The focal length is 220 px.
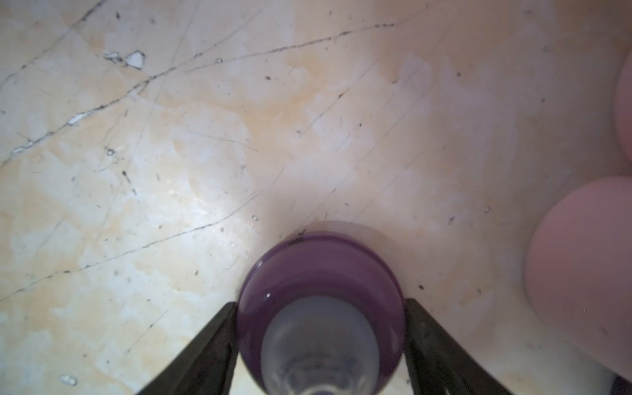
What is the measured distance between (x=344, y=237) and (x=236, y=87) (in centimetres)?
7.0

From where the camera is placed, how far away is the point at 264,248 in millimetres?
95

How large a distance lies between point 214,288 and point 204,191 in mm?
40

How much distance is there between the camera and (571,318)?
77 mm

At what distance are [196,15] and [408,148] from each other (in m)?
0.094

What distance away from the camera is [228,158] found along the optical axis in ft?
0.294

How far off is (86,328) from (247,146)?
10.9 cm

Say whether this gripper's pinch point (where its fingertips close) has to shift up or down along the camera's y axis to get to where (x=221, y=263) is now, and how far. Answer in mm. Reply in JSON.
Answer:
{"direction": "up", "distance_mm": 23}

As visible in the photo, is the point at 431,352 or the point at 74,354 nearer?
the point at 431,352

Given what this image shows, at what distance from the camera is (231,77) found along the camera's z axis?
0.085m

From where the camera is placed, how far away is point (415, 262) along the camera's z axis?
95 millimetres

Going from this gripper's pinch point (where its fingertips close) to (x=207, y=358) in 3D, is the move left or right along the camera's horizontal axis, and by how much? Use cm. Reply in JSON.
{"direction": "left", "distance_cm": 3.7}

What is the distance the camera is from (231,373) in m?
0.089

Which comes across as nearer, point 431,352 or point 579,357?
point 431,352

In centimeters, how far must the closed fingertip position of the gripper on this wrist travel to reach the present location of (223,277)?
4.5

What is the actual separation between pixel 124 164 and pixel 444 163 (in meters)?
0.130

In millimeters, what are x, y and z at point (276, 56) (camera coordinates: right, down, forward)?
(-16, -49, 84)

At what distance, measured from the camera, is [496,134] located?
0.287 feet

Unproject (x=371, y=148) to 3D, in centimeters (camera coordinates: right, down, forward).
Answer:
(2.1, -1.7, 8.8)

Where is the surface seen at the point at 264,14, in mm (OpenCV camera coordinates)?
(-20, -62, 82)

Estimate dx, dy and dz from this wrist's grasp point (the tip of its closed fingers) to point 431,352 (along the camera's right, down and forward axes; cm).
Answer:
(3.7, -0.2, -2.2)

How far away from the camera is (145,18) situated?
8.3 centimetres

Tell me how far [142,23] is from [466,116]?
12.8 cm

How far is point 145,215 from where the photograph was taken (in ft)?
0.306
